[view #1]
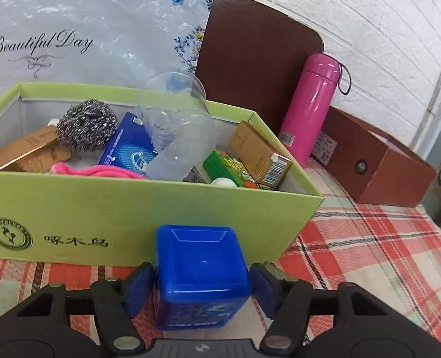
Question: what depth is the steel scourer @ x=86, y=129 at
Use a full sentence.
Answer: The steel scourer @ x=86, y=129 has a depth from the camera of 16.8 centimetres.

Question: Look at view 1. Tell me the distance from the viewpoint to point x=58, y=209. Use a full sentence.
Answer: The z-distance from the camera to point x=58, y=209 is 12.9 centimetres.

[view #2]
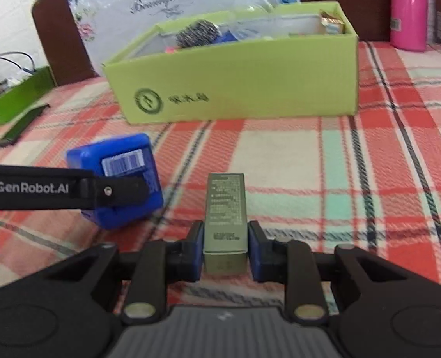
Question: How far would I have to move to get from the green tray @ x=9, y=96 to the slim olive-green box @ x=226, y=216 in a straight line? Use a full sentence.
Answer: The distance separating the green tray @ x=9, y=96 and the slim olive-green box @ x=226, y=216 is roughly 71.0 centimetres.

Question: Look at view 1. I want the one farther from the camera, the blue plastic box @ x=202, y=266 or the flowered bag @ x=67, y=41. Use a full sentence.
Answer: Given the blue plastic box @ x=202, y=266 and the flowered bag @ x=67, y=41, the farther one from the lens is the flowered bag.

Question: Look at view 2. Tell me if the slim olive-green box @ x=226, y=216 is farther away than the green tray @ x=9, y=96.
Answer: No

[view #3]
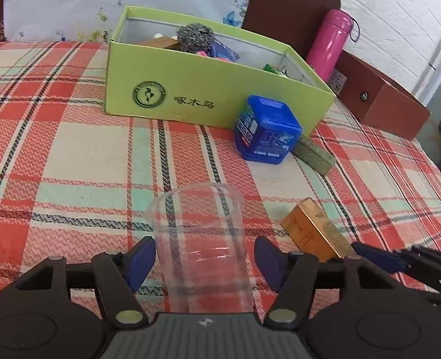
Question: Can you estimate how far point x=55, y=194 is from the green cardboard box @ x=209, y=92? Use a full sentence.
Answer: Between the green cardboard box @ x=209, y=92 and point x=55, y=194, the distance is 18.5 centimetres.

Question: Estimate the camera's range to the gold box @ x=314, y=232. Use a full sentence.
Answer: The depth of the gold box @ x=314, y=232 is 21.1 centimetres.

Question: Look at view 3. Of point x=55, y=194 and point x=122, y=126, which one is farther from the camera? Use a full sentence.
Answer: Of point x=122, y=126 and point x=55, y=194, the one sitting further away is point x=122, y=126.

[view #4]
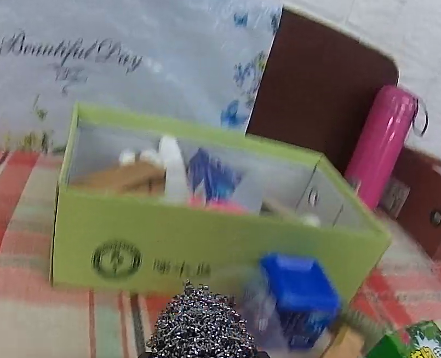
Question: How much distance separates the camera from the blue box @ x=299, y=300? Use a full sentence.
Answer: From the viewpoint of this photo, the blue box @ x=299, y=300 is 27.3 centimetres away.

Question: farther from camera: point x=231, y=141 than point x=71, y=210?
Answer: Yes

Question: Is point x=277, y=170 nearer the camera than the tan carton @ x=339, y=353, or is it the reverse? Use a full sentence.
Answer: In the depth comparison of point x=277, y=170 and the tan carton @ x=339, y=353, the closer one is the tan carton @ x=339, y=353.

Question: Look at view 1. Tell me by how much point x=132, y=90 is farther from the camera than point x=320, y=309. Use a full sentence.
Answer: Behind point x=320, y=309, at a greater camera distance, sits point x=132, y=90, by 16.0 centimetres.

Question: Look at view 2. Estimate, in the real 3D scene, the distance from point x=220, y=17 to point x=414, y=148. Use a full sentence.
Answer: As the crow flies, point x=220, y=17 to point x=414, y=148 is 31.3 centimetres.

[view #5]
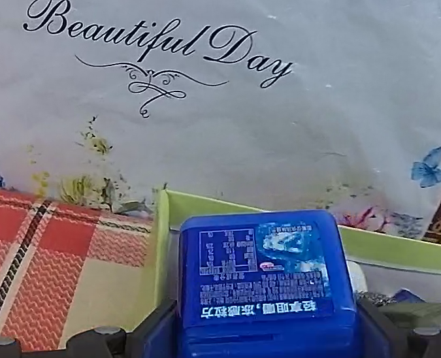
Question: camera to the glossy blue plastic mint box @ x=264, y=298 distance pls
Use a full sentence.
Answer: The estimated depth of the glossy blue plastic mint box @ x=264, y=298 from the camera is 13.2 centimetres.

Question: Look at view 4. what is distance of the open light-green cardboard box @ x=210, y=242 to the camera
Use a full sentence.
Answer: The z-distance from the camera to the open light-green cardboard box @ x=210, y=242 is 29.2 centimetres.

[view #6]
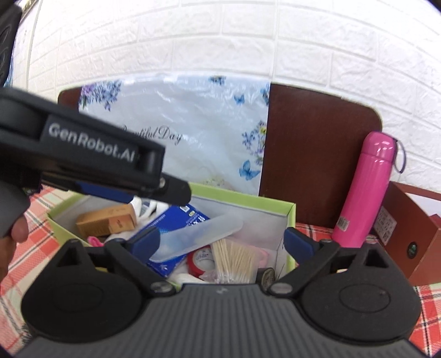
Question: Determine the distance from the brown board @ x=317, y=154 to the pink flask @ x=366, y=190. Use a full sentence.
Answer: The pink flask @ x=366, y=190 lies at a distance from the brown board @ x=317, y=154 of about 10.7 centimetres.

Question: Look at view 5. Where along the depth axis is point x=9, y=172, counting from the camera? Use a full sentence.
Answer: In camera coordinates, point x=9, y=172 has a depth of 34.2 centimetres.

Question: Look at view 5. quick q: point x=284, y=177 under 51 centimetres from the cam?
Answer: Yes

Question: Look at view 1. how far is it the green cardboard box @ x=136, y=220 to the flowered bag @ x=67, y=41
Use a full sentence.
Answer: The green cardboard box @ x=136, y=220 and the flowered bag @ x=67, y=41 are 29.9 centimetres apart.

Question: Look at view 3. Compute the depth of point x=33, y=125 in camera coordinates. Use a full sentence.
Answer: The z-distance from the camera to point x=33, y=125 is 21.7 centimetres.

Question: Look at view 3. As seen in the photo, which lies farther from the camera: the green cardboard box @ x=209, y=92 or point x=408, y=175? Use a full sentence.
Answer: Measured from the camera, the farther of the green cardboard box @ x=209, y=92 and point x=408, y=175 is point x=408, y=175.

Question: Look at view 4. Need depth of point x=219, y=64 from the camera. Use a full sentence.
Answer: In camera coordinates, point x=219, y=64 has a depth of 50.4 centimetres.

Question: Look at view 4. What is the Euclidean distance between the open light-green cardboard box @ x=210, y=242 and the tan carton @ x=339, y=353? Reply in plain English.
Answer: Straight-line distance, the open light-green cardboard box @ x=210, y=242 to the tan carton @ x=339, y=353: 12.8 centimetres.

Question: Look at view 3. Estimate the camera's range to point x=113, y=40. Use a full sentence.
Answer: The distance between the lens and point x=113, y=40 is 20.6 centimetres.

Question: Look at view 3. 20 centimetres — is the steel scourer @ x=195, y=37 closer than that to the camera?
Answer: No

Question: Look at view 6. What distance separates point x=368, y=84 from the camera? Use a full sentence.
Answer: Measured from the camera, point x=368, y=84 is 27.0 centimetres away.

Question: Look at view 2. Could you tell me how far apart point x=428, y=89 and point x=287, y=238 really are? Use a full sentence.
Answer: distance from point x=428, y=89 to point x=287, y=238 is roughly 26.5 centimetres

